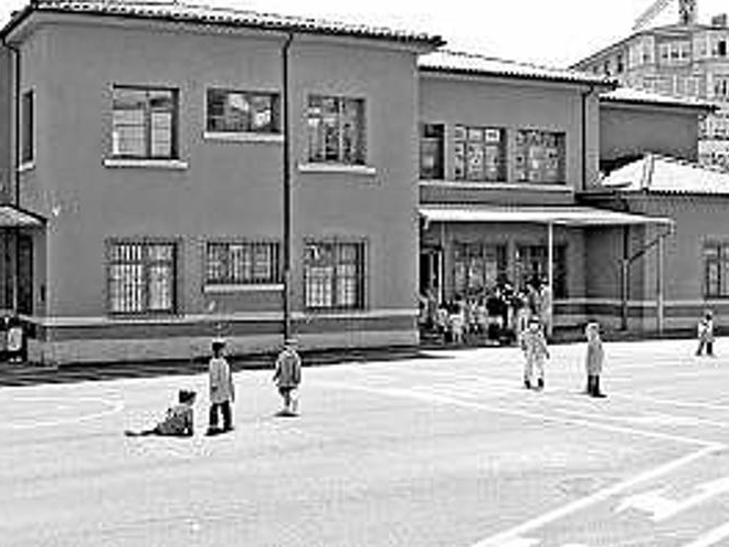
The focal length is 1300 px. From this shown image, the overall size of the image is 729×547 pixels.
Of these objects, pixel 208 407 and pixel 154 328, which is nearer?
pixel 208 407

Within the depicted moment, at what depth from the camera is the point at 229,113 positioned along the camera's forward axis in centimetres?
3098

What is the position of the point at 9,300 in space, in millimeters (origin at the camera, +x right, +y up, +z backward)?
(-8522, -636, -30919)

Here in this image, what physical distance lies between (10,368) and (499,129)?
17.3m

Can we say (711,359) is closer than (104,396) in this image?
No

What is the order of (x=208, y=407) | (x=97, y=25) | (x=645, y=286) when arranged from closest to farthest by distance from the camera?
(x=208, y=407), (x=97, y=25), (x=645, y=286)

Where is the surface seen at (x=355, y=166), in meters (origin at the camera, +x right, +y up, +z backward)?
(-0.24, 2.68, -32.54)

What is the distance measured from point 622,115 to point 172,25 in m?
19.4

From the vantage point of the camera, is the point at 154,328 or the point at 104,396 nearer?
the point at 104,396

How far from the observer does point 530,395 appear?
23245 mm

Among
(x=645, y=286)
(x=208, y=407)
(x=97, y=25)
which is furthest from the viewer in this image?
(x=645, y=286)

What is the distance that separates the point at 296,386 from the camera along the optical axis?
2046cm

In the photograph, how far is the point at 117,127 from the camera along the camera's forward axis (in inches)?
1167

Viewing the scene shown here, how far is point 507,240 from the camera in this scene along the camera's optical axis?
126ft

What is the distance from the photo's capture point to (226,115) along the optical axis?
30.9 metres

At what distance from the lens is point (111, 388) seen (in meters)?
24.4

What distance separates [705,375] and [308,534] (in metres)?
17.1

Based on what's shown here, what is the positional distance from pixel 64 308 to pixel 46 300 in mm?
466

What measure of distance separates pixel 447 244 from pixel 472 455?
21.3 meters

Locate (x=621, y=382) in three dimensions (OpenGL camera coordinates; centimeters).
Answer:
(499, -213, -2542)

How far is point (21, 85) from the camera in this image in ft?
101

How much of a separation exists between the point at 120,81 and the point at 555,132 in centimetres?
1569

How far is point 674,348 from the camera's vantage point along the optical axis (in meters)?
33.7
